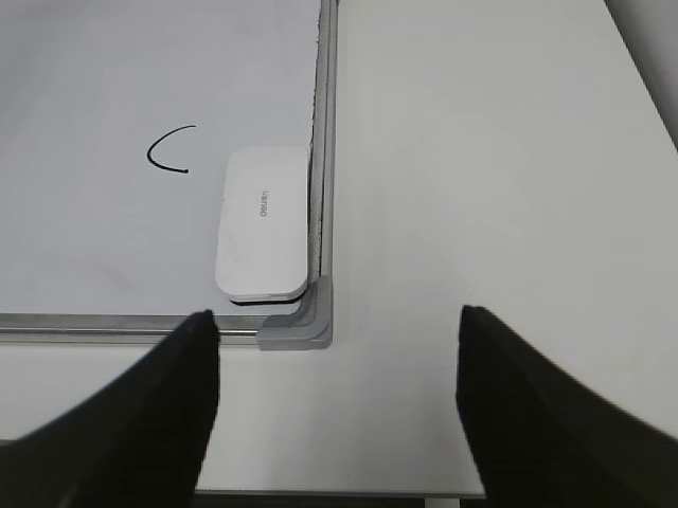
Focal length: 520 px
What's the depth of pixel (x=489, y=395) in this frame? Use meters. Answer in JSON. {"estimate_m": 0.098}
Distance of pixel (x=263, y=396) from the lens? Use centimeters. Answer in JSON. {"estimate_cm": 31.1}
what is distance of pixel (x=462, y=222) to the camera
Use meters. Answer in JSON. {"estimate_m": 0.384}
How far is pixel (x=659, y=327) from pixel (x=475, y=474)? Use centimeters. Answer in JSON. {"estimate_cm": 15.4}
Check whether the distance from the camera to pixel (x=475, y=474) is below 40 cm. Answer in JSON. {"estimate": true}
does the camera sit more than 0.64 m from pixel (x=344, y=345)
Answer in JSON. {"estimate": false}
